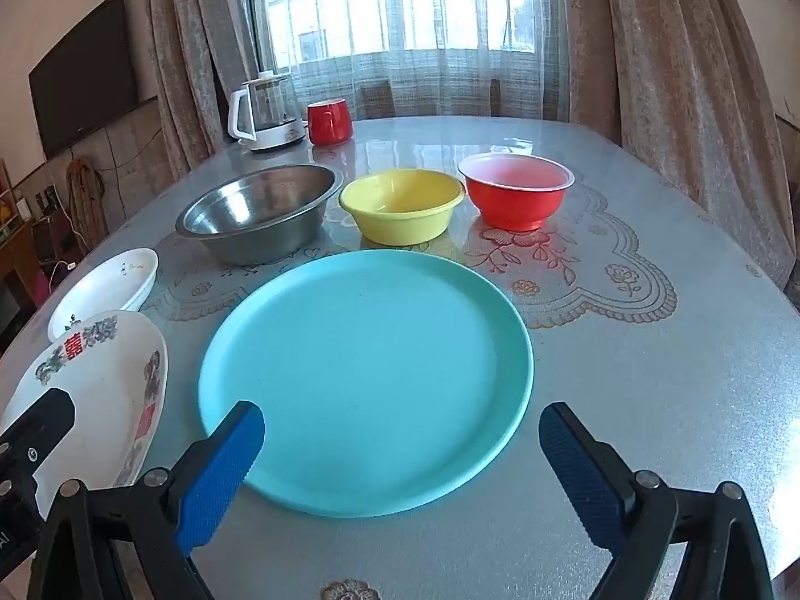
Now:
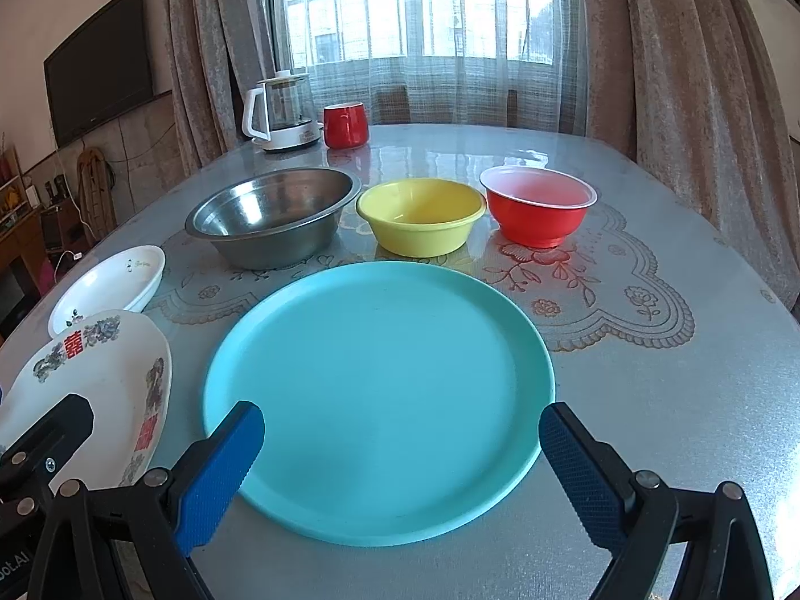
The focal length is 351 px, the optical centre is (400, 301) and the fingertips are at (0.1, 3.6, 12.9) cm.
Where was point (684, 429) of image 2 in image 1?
[667, 399]
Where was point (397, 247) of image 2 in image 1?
[379, 236]
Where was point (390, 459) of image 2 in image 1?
[376, 436]
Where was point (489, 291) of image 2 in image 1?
[470, 275]
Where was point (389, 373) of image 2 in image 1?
[373, 356]
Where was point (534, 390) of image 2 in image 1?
[514, 366]
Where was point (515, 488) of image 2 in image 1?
[496, 458]
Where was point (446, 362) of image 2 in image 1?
[429, 343]
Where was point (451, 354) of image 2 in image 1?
[433, 336]
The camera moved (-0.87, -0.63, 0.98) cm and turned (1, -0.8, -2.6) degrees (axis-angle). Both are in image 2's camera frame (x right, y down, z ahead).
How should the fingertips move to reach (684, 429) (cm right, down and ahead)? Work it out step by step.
Match in image 1: (667, 399)
Lens distortion: too large to triangulate
Estimated depth ~ 15.0 cm
Right of the camera ~ 17.3 cm
Down from the camera ~ 7.8 cm
Offset = (right, down, depth) - fingertips = (17.3, 7.8, 15.0) - (0.1, 3.6, 12.9) = (17.2, 4.2, 2.1) cm
Between the fingers? no
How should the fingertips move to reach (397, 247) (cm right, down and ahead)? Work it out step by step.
Match in image 1: (379, 236)
Lens distortion: small
Without the rotation = (379, 236) rotated by (-1, 0.8, 2.6) degrees = (387, 242)
Parallax in x = 387 - 397 = -10 px
Pixels from centre = 387 - 400 = -13 px
Depth = (focal length * move right - pixels from centre * move ahead) / parallax = (351 * (-0.87) - (-13) * 0.98) / (-10) = (-305.37 - (-12.74)) / (-10) = -292.63 / (-10) = 29.3 cm
Right of the camera = (x - centre x) * depth / focal length = (397 - 400) * 29.3 / 351 = -0.3 cm
Down from the camera = (y - centre y) * depth / focal length = (247 - 301) * 29.3 / 351 = -4.5 cm
Offset = (right, down, depth) - fingertips = (-0.3, -4.5, 29.3) - (0.1, 3.6, 12.9) = (-0.4, -8.1, 16.4) cm
Between the fingers? no
